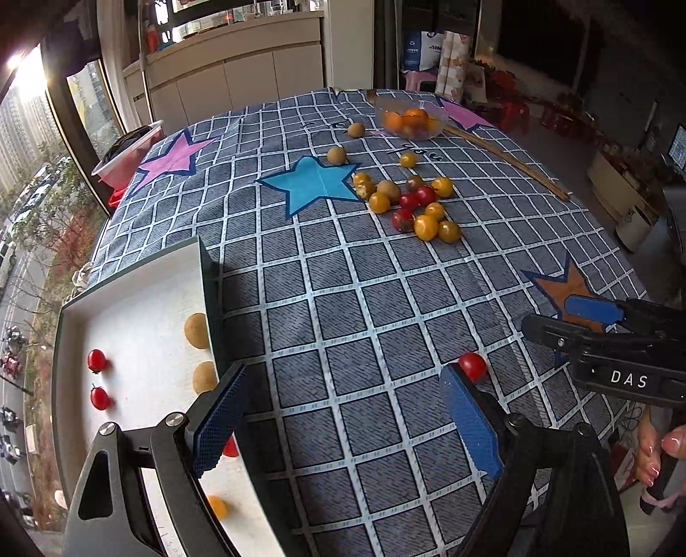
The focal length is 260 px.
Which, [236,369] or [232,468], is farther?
[232,468]

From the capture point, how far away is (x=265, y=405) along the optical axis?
0.164 metres

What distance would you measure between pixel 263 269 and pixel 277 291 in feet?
0.095

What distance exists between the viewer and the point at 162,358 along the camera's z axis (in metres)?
0.176

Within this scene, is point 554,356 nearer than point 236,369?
No

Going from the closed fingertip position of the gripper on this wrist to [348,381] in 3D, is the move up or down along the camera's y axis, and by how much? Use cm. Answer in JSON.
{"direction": "down", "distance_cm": 2.6}

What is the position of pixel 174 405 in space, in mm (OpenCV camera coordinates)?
(-130, 85, 156)

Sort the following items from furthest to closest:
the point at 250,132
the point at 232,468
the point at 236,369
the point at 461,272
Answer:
1. the point at 250,132
2. the point at 461,272
3. the point at 232,468
4. the point at 236,369

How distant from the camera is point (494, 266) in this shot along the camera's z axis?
226 millimetres

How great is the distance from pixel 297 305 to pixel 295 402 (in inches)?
3.00

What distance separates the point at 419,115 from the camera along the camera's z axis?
0.327 m

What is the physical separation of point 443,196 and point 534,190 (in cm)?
18.0

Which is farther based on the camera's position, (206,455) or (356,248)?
(356,248)

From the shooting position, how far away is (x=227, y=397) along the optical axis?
8.5 centimetres

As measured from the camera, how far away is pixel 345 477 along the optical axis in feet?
0.454

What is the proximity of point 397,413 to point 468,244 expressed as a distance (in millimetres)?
173

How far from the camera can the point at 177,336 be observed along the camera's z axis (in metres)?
0.188

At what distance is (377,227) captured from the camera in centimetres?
25.2

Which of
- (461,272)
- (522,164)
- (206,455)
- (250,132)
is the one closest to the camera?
(206,455)

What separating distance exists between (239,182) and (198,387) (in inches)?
10.43

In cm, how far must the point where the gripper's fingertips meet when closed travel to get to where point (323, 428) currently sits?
6.2

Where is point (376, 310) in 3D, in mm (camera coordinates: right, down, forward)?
(24, 14, 204)

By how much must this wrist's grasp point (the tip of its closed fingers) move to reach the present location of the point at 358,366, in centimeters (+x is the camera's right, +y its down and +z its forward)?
(0.9, 1.7, 5.1)

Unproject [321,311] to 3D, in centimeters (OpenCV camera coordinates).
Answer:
(-1.8, 1.4, 20.2)

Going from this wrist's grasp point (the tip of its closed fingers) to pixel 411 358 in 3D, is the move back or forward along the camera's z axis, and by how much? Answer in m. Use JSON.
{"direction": "forward", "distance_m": 0.052}

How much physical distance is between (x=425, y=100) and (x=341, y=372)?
646 mm

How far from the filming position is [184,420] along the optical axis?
0.218 ft
